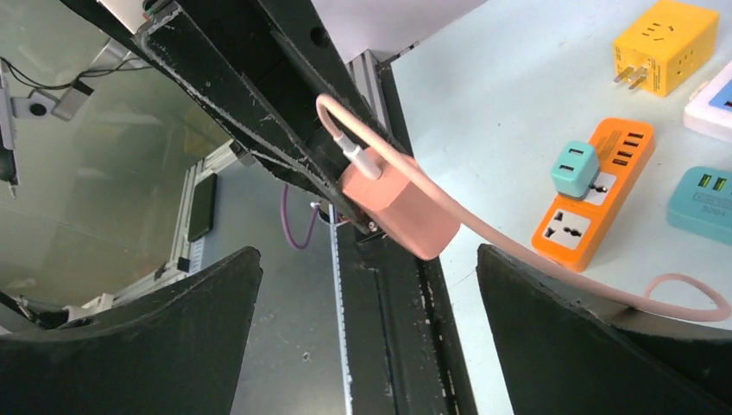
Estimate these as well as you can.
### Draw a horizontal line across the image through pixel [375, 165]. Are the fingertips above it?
No.

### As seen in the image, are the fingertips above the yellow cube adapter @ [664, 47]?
No.

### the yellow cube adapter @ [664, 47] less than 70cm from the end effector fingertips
Yes.

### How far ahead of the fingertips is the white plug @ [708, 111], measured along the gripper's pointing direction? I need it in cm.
That'd be 19.6cm.

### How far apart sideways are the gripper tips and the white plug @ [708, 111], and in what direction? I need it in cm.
Just about 30.6cm right.

